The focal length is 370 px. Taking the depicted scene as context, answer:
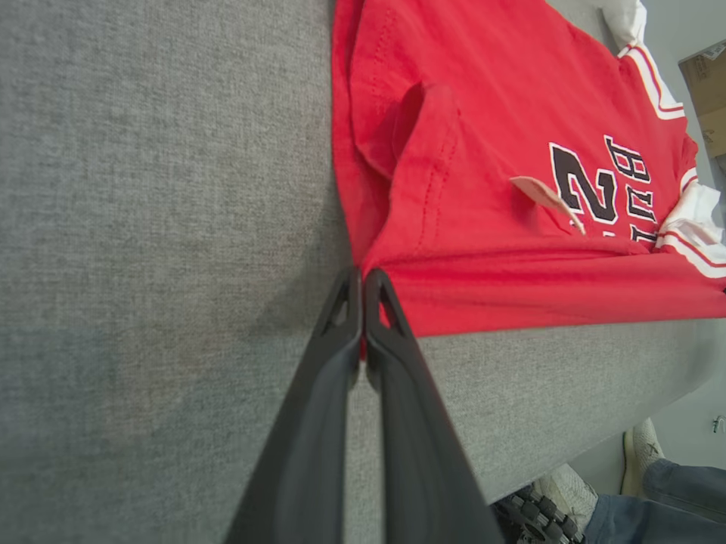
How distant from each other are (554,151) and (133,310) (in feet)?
0.753

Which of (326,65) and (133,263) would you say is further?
(326,65)

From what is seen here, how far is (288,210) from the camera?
0.416 feet

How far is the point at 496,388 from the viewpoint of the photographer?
0.184m

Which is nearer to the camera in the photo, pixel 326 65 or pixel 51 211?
pixel 51 211

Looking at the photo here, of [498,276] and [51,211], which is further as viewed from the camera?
[498,276]

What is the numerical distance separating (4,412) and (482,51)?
241 mm

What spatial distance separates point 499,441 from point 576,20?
30.0cm

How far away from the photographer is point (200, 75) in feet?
0.372

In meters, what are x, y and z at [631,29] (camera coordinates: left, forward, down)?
(-0.214, 0.287, -0.194)

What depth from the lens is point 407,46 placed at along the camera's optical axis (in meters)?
0.159

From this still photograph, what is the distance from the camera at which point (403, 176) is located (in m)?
0.146

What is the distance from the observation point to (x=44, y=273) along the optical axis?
0.293 ft

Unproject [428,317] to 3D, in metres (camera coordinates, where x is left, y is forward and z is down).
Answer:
(-0.027, 0.155, 0.019)

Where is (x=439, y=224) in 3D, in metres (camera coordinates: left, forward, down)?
(-0.032, 0.157, -0.020)

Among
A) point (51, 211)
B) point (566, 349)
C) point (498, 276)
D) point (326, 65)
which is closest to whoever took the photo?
point (51, 211)

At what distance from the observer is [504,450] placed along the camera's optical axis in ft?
0.616

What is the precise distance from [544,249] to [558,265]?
11 mm

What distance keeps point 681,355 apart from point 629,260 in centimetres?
18.1

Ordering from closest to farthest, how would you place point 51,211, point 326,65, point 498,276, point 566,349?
point 51,211, point 326,65, point 498,276, point 566,349

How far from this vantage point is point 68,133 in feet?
0.305

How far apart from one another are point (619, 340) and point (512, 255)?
0.140 metres

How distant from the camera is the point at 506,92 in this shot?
0.201 meters
